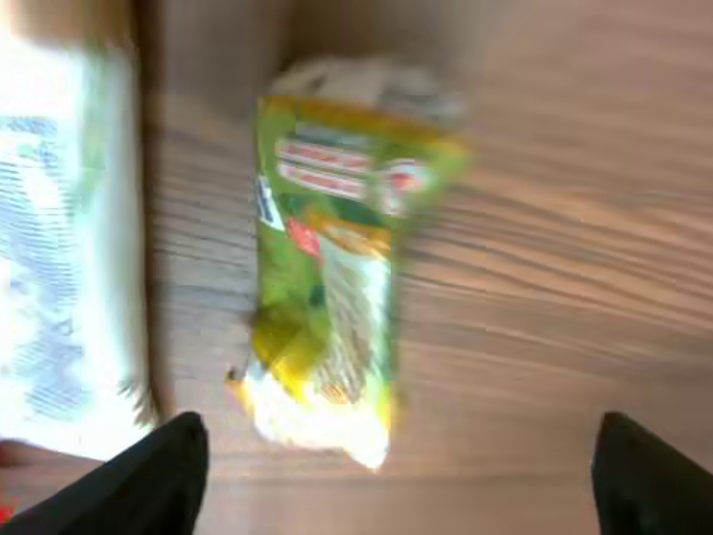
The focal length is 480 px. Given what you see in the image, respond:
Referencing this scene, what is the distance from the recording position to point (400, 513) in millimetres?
291

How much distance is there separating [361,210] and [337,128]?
0.067 feet

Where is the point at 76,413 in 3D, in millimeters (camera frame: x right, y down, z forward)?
(-109, 57, 195)

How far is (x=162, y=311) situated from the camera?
0.201 metres

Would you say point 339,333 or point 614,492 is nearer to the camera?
point 614,492

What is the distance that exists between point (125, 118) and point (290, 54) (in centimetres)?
5.2

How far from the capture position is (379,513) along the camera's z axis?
289mm

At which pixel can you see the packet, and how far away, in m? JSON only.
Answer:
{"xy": [329, 283], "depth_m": 0.142}

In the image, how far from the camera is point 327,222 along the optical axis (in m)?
0.127

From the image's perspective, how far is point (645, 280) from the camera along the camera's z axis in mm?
203

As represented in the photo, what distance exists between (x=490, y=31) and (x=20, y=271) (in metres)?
0.160

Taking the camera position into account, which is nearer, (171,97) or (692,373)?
(171,97)

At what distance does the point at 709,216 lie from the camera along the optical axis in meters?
0.187

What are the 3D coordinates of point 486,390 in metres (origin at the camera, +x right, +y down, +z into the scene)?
(0.065, 0.061, 0.236)

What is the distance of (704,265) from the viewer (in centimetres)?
20.0

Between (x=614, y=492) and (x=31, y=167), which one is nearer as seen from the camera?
(x=614, y=492)

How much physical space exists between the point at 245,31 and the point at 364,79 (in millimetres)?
44

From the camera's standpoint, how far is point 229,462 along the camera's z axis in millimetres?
256
